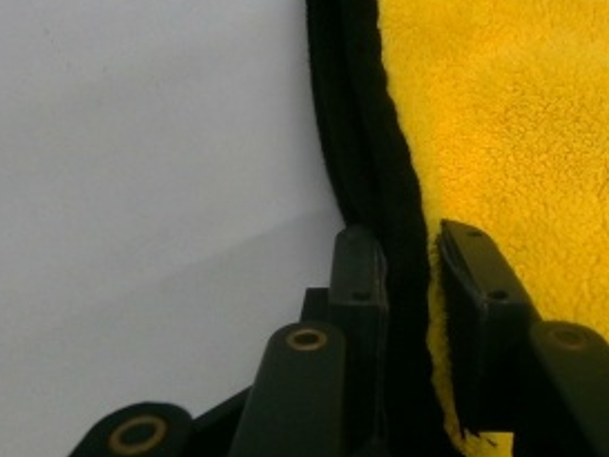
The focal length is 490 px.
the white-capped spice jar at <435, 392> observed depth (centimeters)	not in this picture
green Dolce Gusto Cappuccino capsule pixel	not in this picture
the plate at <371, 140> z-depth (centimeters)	can't see any plate
